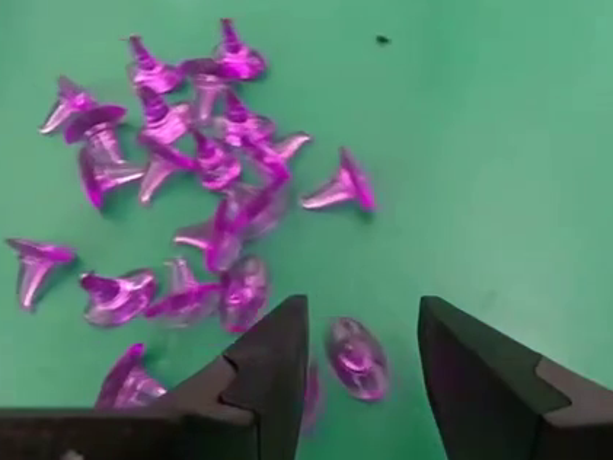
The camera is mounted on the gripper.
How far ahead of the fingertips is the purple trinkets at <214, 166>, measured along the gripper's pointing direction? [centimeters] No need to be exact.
7 centimeters
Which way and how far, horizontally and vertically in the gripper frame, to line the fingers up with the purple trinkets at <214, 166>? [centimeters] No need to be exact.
5 centimeters to the left; 2 centimeters up
